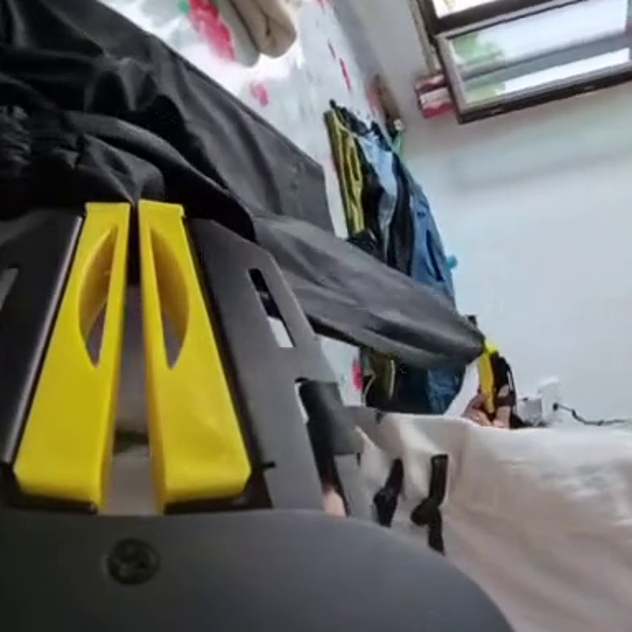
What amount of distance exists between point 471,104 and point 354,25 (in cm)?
92.7

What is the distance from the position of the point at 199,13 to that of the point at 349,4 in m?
2.274

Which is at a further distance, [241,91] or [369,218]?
[369,218]

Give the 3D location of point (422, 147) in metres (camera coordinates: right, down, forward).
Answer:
(0.809, -1.143, 3.226)

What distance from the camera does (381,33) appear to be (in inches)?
106.28

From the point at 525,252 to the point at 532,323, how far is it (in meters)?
0.437

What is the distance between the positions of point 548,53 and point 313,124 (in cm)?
252.8

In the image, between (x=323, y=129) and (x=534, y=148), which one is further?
(x=534, y=148)

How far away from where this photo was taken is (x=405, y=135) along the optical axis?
10.717 ft

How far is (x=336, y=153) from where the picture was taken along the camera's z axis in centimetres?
146.9

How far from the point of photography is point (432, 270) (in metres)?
1.719

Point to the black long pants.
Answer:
(71,107)

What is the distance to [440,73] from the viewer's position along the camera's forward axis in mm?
2922

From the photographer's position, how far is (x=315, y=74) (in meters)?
1.463

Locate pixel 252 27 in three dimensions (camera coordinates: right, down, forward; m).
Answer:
(-0.108, -0.642, 0.909)

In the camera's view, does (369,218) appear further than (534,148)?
No

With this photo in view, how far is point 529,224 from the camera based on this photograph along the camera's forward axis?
294.4cm

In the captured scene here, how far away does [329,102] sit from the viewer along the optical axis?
1.568 metres
